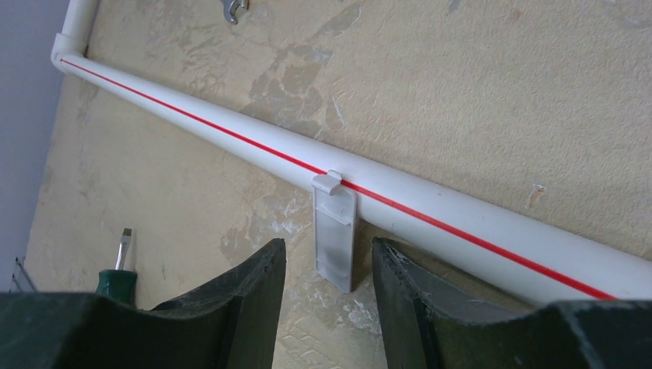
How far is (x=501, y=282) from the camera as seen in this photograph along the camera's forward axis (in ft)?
0.338

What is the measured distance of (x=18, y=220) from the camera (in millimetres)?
536

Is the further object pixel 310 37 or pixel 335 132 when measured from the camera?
pixel 310 37

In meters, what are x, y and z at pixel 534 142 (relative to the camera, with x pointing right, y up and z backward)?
(0.073, 0.017, -0.120)

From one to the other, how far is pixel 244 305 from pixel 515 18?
14.1 centimetres

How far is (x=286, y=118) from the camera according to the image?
0.201 metres

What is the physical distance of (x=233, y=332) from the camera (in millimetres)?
66

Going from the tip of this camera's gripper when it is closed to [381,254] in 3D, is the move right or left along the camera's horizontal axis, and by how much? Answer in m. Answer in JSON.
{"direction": "right", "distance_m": 0.020}

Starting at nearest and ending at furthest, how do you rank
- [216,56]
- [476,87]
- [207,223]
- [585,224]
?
[585,224], [476,87], [207,223], [216,56]

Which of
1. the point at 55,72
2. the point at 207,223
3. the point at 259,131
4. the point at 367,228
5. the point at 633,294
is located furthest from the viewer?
the point at 55,72

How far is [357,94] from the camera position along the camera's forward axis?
6.75 inches

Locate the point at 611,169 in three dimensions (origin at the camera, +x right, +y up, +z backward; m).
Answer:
(0.090, 0.006, -0.106)

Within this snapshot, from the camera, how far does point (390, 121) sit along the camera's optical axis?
157 mm

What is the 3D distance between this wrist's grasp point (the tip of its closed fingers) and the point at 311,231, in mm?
31

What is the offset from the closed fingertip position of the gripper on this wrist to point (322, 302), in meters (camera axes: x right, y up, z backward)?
(-0.003, -0.031, -0.019)

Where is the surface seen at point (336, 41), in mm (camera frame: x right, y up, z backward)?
(2, 82, -185)

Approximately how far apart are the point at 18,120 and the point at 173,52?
1.322 ft

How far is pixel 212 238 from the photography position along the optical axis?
0.230 metres

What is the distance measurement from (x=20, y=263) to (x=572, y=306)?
0.754 meters

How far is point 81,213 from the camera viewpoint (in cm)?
40.0

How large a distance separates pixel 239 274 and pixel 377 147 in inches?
3.58

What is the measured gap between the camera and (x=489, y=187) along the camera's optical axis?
12.7cm

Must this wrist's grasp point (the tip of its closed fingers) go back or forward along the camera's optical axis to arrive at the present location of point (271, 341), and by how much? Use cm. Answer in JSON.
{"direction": "back", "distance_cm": 4.0}

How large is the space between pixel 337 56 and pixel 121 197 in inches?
10.87

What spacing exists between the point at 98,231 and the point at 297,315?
0.980 feet

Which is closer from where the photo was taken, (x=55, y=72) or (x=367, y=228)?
(x=367, y=228)

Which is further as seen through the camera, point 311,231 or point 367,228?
point 311,231
